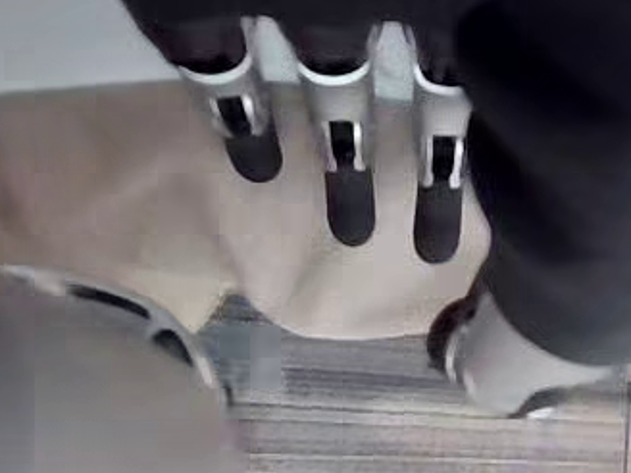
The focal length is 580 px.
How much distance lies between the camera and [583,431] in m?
0.611

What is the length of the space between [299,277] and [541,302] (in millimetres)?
99

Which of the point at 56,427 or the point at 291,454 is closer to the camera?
the point at 56,427

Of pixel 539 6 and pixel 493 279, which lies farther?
pixel 493 279

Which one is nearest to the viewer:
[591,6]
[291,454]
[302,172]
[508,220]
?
[591,6]

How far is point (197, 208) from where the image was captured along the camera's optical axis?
14.4 centimetres

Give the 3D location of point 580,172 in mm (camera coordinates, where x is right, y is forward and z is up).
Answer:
(25, 52, 6)

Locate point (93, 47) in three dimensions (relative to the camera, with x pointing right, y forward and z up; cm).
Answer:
(-3.5, 10.5, 3.0)

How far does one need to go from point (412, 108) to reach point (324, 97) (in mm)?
17

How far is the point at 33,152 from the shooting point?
12.5cm

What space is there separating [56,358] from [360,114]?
6.6cm

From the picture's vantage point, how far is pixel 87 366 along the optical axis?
0.308 ft

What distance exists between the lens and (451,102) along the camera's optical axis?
99 mm

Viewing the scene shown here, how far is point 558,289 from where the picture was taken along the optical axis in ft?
0.221

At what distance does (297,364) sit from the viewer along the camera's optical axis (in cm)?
56.2

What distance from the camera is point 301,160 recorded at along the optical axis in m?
0.128

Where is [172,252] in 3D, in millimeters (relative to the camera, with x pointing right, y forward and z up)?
(-33, 149, -4)

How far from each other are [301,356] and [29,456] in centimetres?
47.0

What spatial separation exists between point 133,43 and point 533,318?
0.259ft

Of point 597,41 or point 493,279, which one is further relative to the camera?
point 493,279

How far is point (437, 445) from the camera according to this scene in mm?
576

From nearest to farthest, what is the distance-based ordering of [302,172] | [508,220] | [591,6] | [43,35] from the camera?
1. [591,6]
2. [508,220]
3. [43,35]
4. [302,172]
